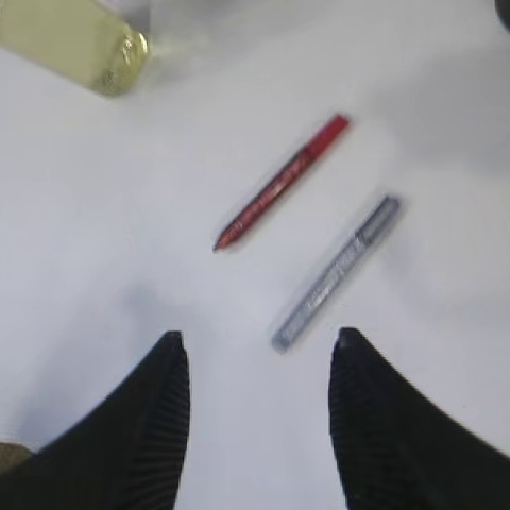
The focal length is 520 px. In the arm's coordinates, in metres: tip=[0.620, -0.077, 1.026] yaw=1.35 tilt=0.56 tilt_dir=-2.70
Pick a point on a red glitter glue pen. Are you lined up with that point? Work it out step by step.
Red glitter glue pen: at (312, 151)
Where the gripper would land: (379, 275)
Error right in the image ≈ -0.043 m
Error up in the image ≈ 0.084 m
Image right, in the arm's axes = (cos(yaw), sin(yaw)) = (cos(1.35), sin(1.35)) = (0.219, 0.976)
Image up, in the arm's axes = (-sin(yaw), cos(yaw)) = (-0.976, 0.219)
Move = error right × image right + error up × image up = -0.043 × (0.219, 0.976) + 0.084 × (-0.976, 0.219) = (-0.091, -0.024) m
Target = tip + move = (0.620, -0.077) + (-0.091, -0.024) = (0.529, -0.101) m
Distance to move = √((-0.091)² + (-0.024)²) = 0.094 m
Lined up (within 0.02 m)? 0.094 ≥ 0.02, so no
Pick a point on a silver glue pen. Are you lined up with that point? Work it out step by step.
Silver glue pen: at (367, 239)
Where the gripper would land: (379, 275)
Error right in the image ≈ -0.007 m
Error up in the image ≈ 0.024 m
Image right, in the arm's axes = (cos(yaw), sin(yaw)) = (cos(1.35), sin(1.35)) = (0.219, 0.976)
Image up, in the arm's axes = (-sin(yaw), cos(yaw)) = (-0.976, 0.219)
Move = error right × image right + error up × image up = -0.007 × (0.219, 0.976) + 0.024 × (-0.976, 0.219) = (-0.025, -0.002) m
Target = tip + move = (0.620, -0.077) + (-0.025, -0.002) = (0.595, -0.079) m
Distance to move = √((-0.025)² + (-0.002)²) = 0.025 m
Lined up (within 0.02 m)? 0.025 ≥ 0.02, so no
